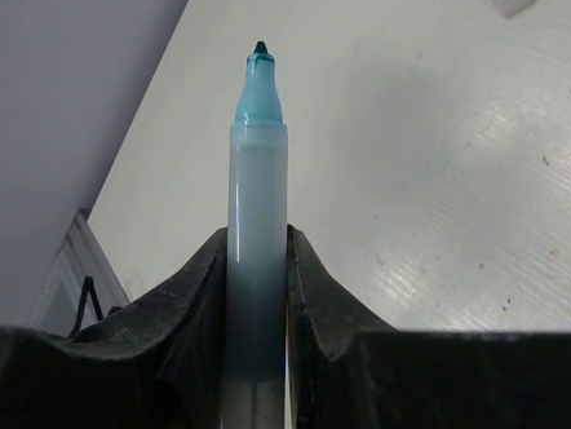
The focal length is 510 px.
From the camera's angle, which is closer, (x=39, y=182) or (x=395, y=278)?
(x=395, y=278)

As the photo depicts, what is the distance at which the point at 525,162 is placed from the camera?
318 millimetres

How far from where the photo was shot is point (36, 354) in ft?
0.114

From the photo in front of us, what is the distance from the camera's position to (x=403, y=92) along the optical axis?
1.271ft

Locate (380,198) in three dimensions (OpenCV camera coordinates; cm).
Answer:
(7.2, -1.3, 38.7)

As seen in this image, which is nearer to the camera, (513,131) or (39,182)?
(513,131)

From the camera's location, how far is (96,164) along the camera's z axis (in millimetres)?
720

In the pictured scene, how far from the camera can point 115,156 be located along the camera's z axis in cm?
73.0

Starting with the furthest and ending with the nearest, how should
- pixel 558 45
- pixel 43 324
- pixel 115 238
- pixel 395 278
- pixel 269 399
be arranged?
pixel 43 324 → pixel 115 238 → pixel 395 278 → pixel 558 45 → pixel 269 399

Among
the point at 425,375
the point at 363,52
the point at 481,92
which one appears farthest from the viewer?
the point at 363,52

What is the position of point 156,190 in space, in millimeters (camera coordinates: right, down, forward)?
(-155, -29, 609)

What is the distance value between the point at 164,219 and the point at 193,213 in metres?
0.054

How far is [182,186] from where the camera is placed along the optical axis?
57.2 centimetres

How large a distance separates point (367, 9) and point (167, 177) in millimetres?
304

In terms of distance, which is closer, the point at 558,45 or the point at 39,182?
the point at 558,45

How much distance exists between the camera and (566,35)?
12.21 inches

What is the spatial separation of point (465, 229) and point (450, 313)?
0.056 m

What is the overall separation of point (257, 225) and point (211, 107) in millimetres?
465

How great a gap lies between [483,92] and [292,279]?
0.289m

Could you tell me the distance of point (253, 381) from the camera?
0.120 metres

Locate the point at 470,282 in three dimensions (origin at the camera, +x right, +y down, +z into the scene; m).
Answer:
(0.119, 0.043, 0.330)

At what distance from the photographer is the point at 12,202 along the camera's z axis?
678mm

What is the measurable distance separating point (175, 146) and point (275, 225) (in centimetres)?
50.1
